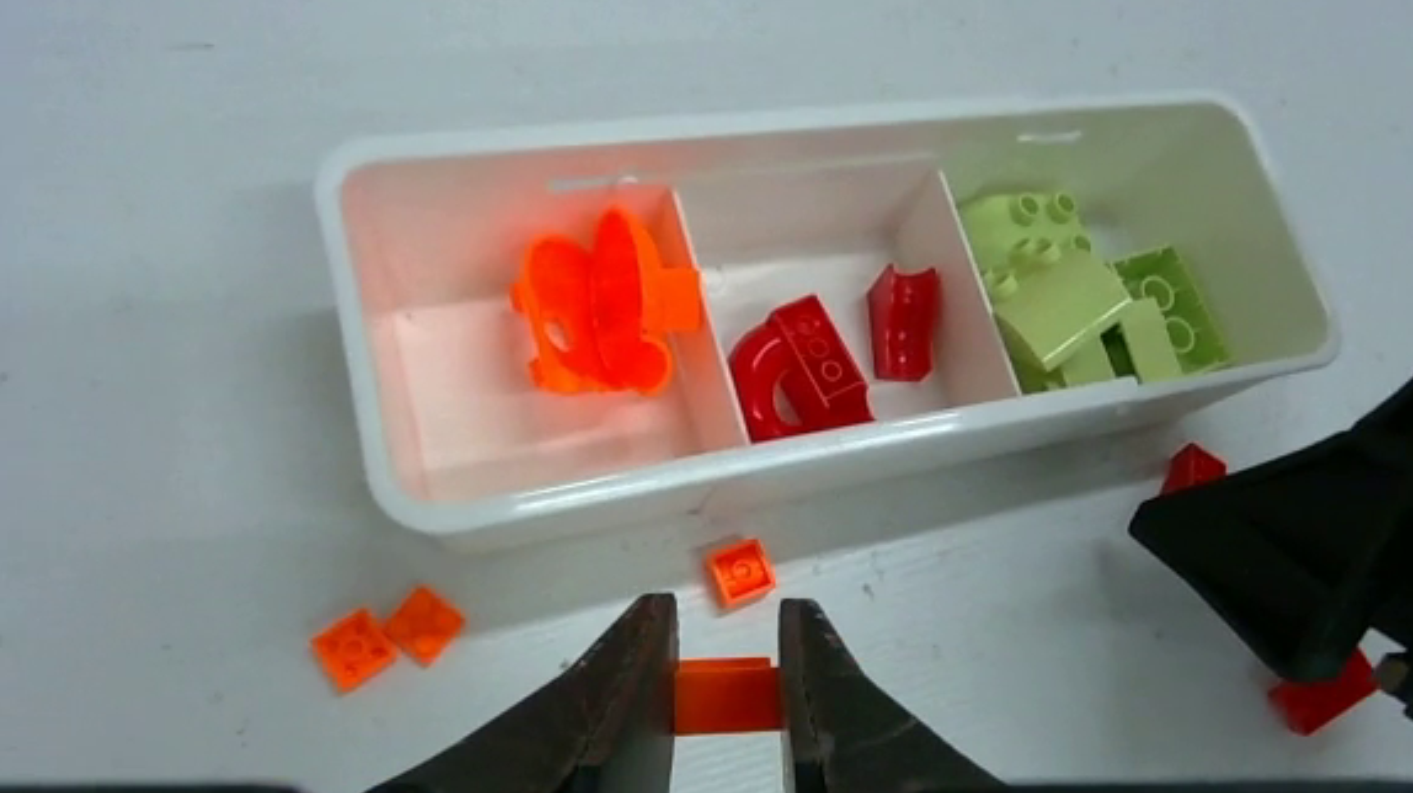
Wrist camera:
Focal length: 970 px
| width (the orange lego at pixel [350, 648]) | 17 millimetres. |
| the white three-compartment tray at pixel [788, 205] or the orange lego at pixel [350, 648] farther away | The white three-compartment tray. |
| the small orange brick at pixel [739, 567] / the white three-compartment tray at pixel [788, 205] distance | 109 millimetres. |
